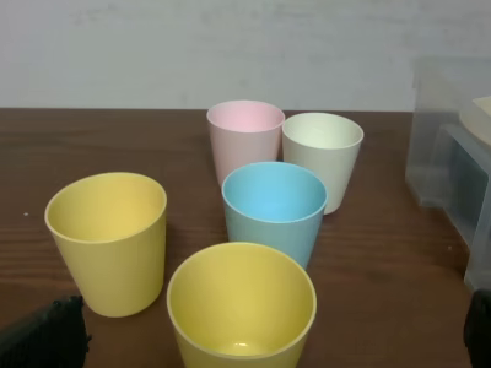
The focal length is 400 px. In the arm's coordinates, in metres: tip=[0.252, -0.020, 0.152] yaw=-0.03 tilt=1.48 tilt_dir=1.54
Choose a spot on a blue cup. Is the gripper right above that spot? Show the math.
Blue cup: pixel (274, 194)
Going straight down, the gripper lands: below the picture
Gap right in the picture ~ 0.011 m
Gap up in the picture ~ 0.202 m
Picture right, in the arm's axes = (cos(yaw), sin(yaw)) = (cos(-0.03), sin(-0.03)) = (1.000, -0.030)
Picture up, in the arm's axes = (-sin(yaw), cos(yaw)) = (0.030, 1.000)
Move = gap right * picture right + gap up * picture up = 0.011 * (1.000, -0.030) + 0.202 * (0.030, 1.000) = (0.017, 0.202) m
New position = tip + move = (0.252, -0.020) + (0.017, 0.202) = (0.269, 0.182) m
Distance to move = sqrt(0.017**2 + 0.202**2) = 0.203 m
Lined up (within 0.02 m)? 0.203 >= 0.02, so no
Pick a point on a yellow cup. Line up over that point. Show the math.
Yellow cup: pixel (106, 212)
Going straight down, the gripper lands: below the picture
Gap right in the picture ~ -0.113 m
Gap up in the picture ~ 0.170 m
Picture right, in the arm's axes = (cos(yaw), sin(yaw)) = (cos(-0.03), sin(-0.03)) = (1.000, -0.030)
Picture up, in the arm's axes = (-sin(yaw), cos(yaw)) = (0.030, 1.000)
Move = gap right * picture right + gap up * picture up = -0.113 * (1.000, -0.030) + 0.170 * (0.030, 1.000) = (-0.108, 0.173) m
New position = tip + move = (0.252, -0.020) + (-0.108, 0.173) = (0.144, 0.153) m
Distance to move = sqrt((-0.108)**2 + 0.173**2) = 0.204 m
Lined up already (within 0.02 m)? 0.204 >= 0.02, so no
